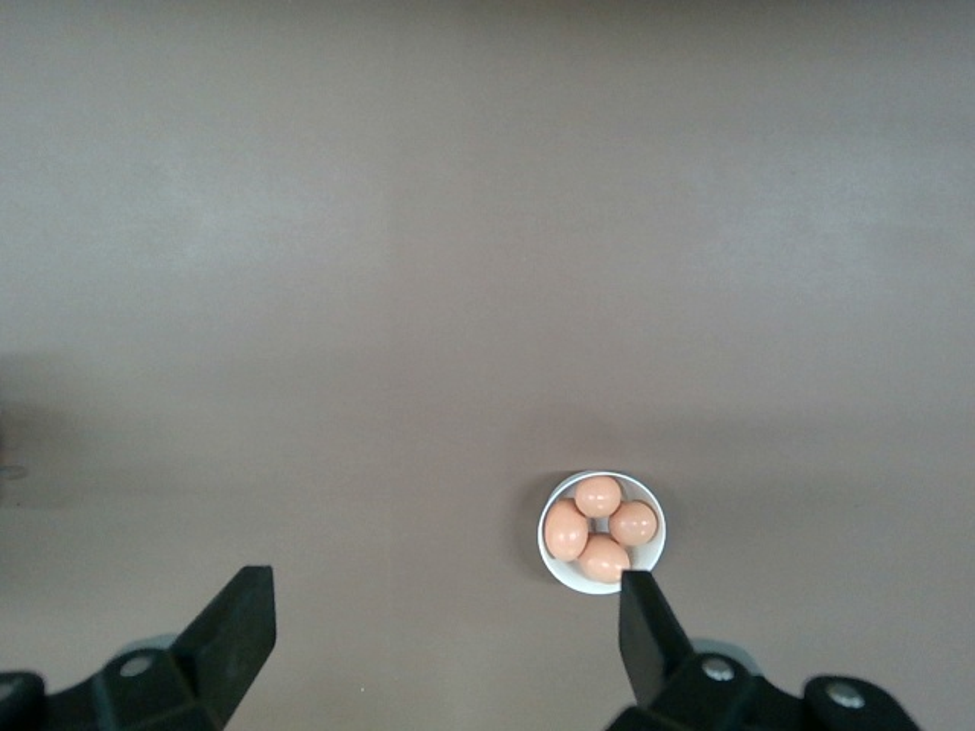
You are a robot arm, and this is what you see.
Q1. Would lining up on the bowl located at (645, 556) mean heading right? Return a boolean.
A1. true

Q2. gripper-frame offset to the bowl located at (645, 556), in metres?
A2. 0.158 metres right, 0.161 metres down, 0.368 metres forward

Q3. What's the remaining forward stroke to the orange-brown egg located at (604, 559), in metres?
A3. 0.344 metres

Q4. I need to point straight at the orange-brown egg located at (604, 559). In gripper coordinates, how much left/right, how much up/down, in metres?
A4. 0.115 metres right, 0.152 metres down

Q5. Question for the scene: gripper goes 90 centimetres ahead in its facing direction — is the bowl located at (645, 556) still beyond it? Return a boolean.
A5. false

